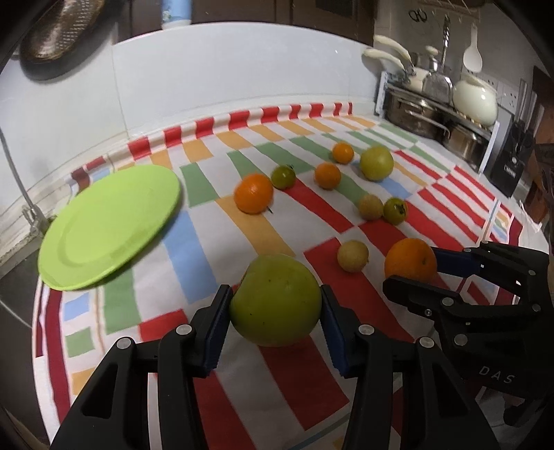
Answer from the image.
camera-nearest of the spot at 154,274 and the spot at 371,318:
spot at 371,318
more distant of the spot at 315,268 / the spot at 197,94:
spot at 197,94
the spot at 282,104/the spot at 128,285 closer to camera:
spot at 128,285
the spot at 240,169 distance to camera (centimeters):
28.3
